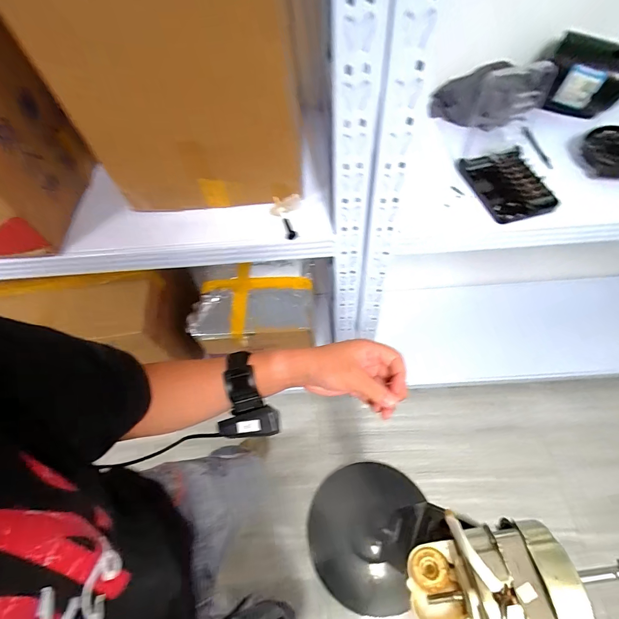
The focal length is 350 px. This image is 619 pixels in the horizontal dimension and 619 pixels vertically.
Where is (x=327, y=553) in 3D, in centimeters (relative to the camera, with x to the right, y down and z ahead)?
(5.9, 79.0, 113.1)

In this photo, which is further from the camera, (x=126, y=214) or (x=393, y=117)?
(x=126, y=214)

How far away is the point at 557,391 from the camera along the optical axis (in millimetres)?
1347

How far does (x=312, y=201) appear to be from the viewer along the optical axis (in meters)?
0.651

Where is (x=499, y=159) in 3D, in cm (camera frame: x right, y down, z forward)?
(35.5, -28.0, 65.5)

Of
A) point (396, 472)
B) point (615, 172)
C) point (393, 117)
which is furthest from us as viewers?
point (396, 472)

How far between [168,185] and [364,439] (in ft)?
3.568

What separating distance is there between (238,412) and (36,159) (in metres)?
0.535

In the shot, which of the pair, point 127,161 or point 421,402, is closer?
point 127,161

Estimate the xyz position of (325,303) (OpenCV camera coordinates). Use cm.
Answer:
(6.6, -2.6, 143.9)

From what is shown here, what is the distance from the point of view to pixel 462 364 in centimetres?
132.9

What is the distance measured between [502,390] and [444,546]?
1260 millimetres

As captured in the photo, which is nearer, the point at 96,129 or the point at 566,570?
the point at 566,570

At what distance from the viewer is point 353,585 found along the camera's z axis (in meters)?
1.065

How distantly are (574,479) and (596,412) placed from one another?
0.995ft

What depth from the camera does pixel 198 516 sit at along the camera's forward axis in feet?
1.946

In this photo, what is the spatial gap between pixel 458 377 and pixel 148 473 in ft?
3.587

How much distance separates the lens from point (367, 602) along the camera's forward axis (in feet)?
3.387

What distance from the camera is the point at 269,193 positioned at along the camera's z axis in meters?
0.638

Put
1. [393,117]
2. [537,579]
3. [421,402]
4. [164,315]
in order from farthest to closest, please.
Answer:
[421,402] → [164,315] → [393,117] → [537,579]

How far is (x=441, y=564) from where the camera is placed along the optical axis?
0.928 ft

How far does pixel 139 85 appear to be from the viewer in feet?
1.327

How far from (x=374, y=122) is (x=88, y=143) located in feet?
1.457
